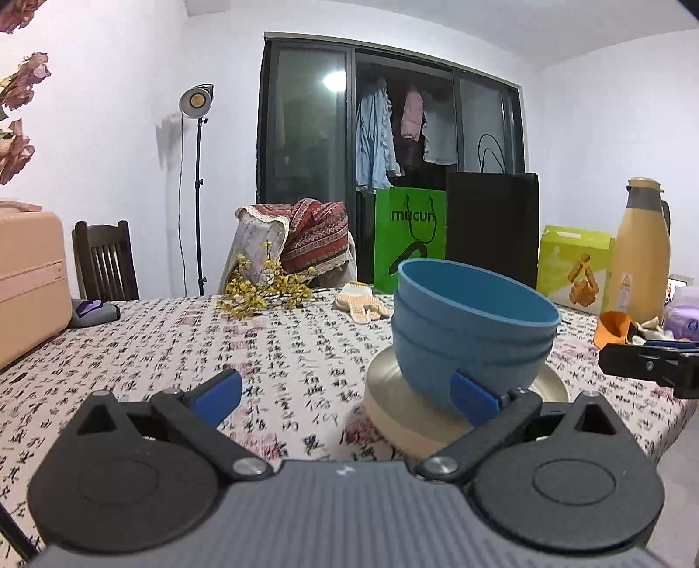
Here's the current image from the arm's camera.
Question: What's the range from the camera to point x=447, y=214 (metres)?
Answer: 0.85

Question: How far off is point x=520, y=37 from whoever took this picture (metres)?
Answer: 2.20

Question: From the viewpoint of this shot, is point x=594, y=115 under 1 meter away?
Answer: Nope

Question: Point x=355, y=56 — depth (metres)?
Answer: 2.20

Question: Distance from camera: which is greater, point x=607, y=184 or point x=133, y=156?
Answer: point x=607, y=184

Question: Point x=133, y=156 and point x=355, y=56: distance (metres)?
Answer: 1.97

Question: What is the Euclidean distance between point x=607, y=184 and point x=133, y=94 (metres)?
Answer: 3.53

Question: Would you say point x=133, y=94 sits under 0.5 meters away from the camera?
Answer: Nope

